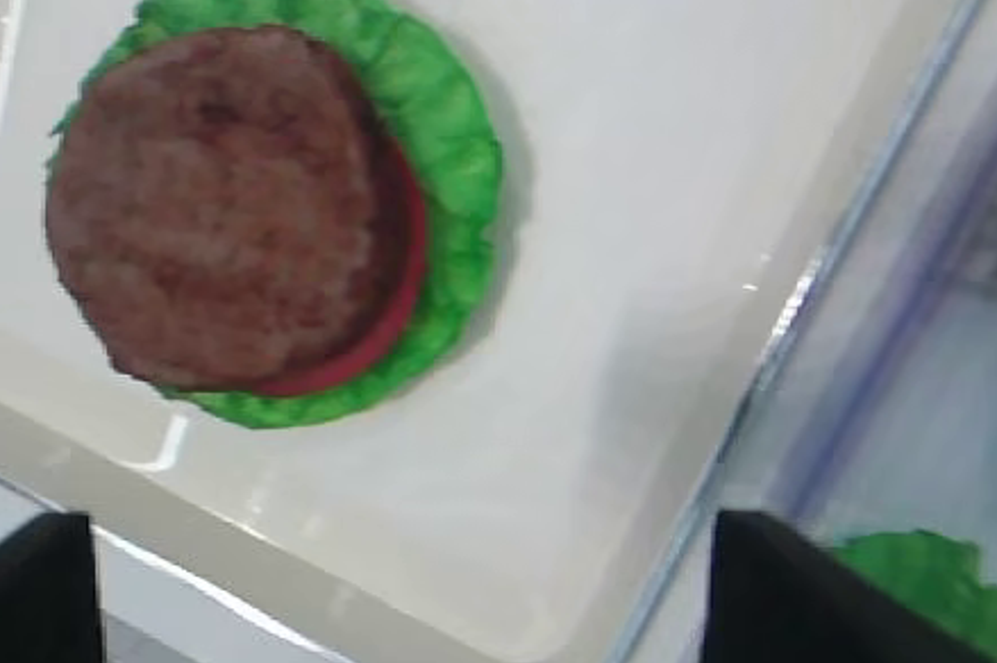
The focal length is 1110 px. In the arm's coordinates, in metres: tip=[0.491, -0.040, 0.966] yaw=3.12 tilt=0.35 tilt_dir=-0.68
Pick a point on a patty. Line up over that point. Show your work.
Patty: at (228, 221)
Spot straight below the gripper: (587, 344)
Gap right in the picture ≈ -0.083 m
Gap up in the picture ≈ 0.032 m
Picture right, in the arm's axes = (cos(yaw), sin(yaw)) = (cos(3.12), sin(3.12)) = (-1.000, 0.022)
Picture up, in the arm's axes = (-sin(yaw), cos(yaw)) = (-0.022, -1.000)
Move = gap right × picture right + gap up × picture up = -0.083 × (-1.000, 0.022) + 0.032 × (-0.022, -1.000) = (0.082, -0.034) m
New position = tip + move = (0.491, -0.040) + (0.082, -0.034) = (0.573, -0.074) m
Distance to move = √(0.082² + (-0.034)²) = 0.089 m
Lined up to begin with (within 0.02 m)? 0.089 ≥ 0.02, so no
